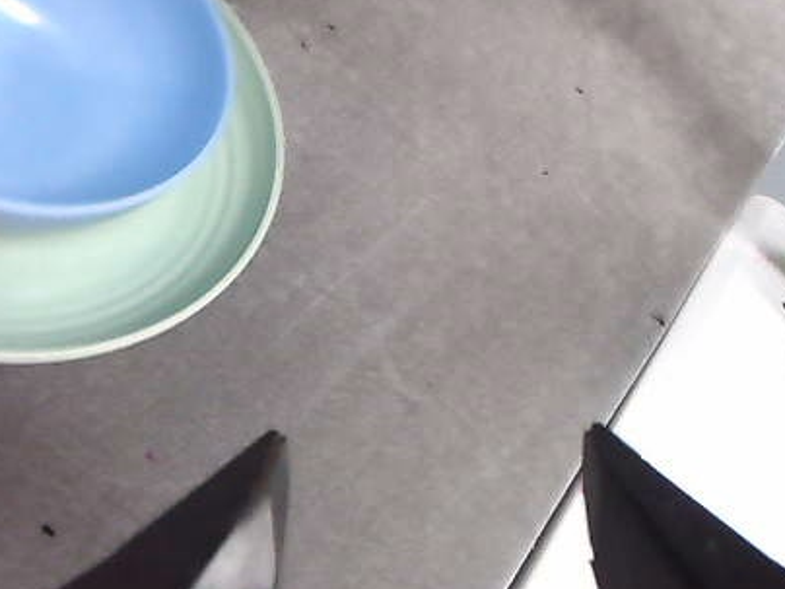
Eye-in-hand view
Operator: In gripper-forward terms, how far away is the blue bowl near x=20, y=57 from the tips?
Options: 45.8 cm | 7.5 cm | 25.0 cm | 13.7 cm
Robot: 25.0 cm
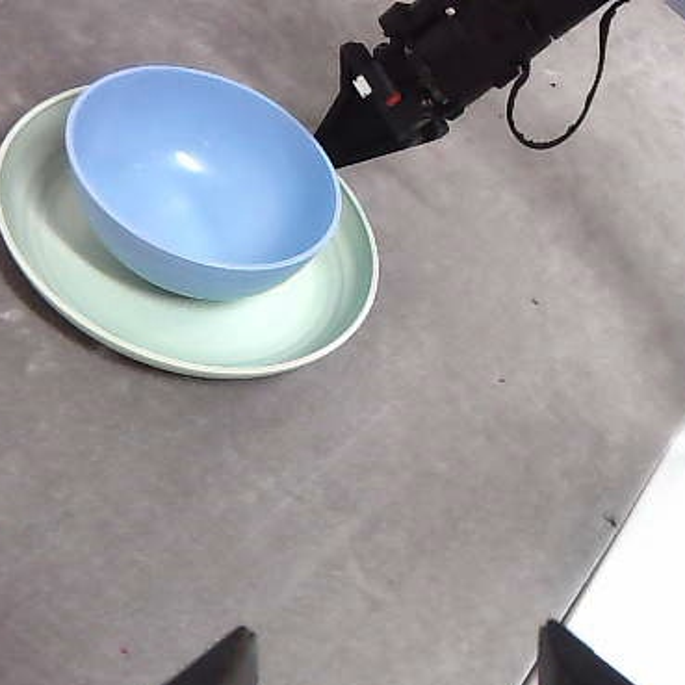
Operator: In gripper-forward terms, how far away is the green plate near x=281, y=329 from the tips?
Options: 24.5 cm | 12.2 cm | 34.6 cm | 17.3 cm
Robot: 34.6 cm
